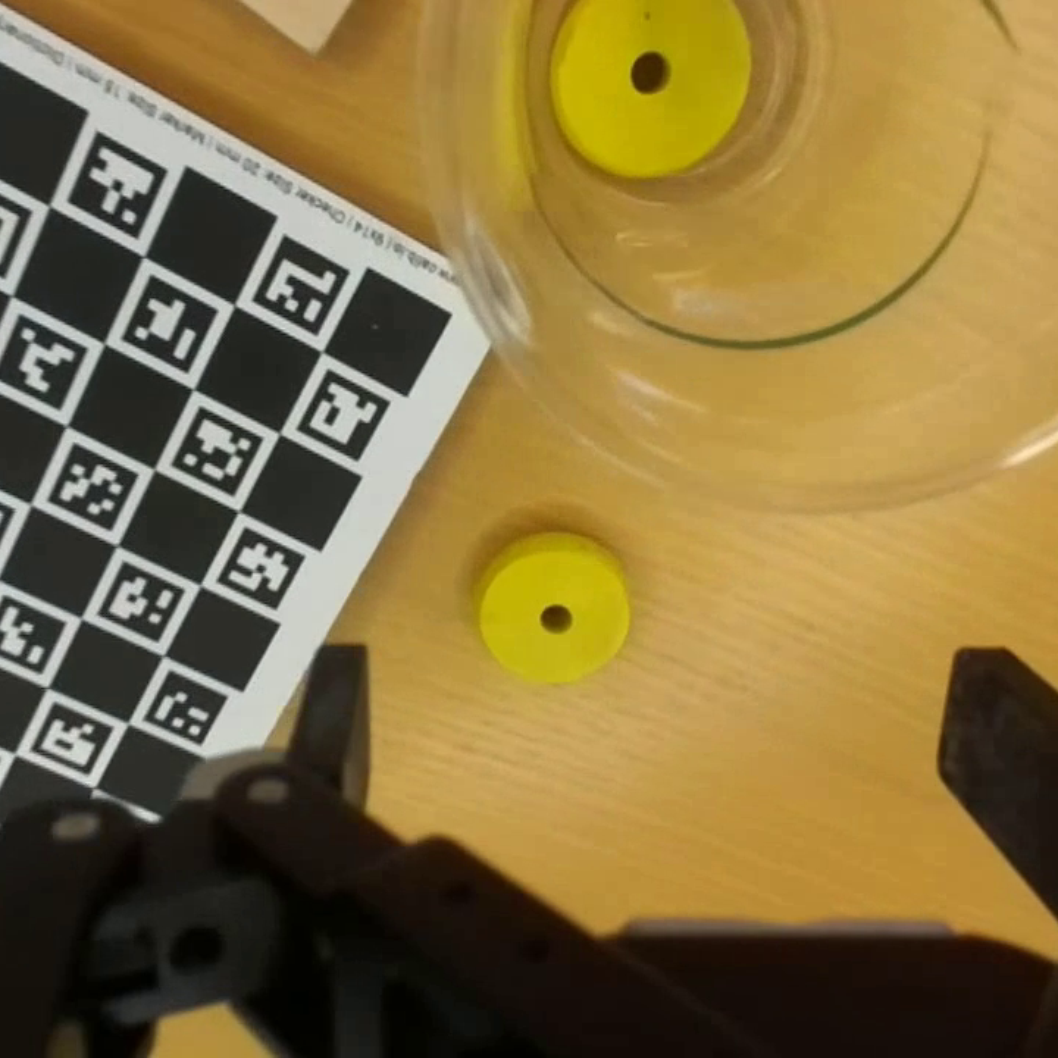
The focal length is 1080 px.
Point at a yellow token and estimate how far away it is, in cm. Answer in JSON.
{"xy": [553, 592], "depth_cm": 24.7}
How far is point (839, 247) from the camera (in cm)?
22.4
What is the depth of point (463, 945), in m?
0.085
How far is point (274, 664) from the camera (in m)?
0.249
